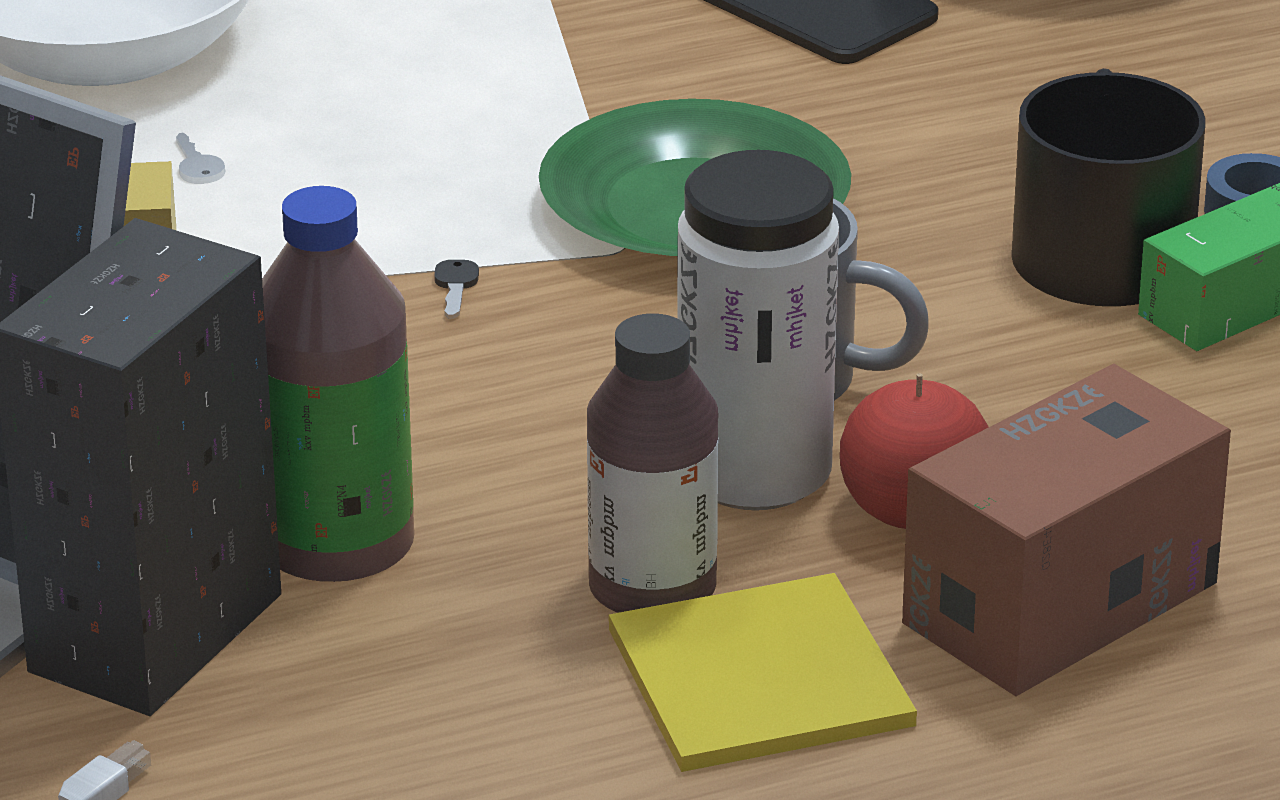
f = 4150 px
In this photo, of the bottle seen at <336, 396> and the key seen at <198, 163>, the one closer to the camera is the bottle.
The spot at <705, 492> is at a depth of 1.68 meters.
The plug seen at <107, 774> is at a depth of 1.60 meters.
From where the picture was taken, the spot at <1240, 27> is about 2.13 meters away.
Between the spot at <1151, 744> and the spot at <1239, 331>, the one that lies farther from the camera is the spot at <1239, 331>.
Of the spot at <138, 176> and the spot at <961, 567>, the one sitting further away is the spot at <138, 176>.
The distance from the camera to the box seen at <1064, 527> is 1.63 meters.
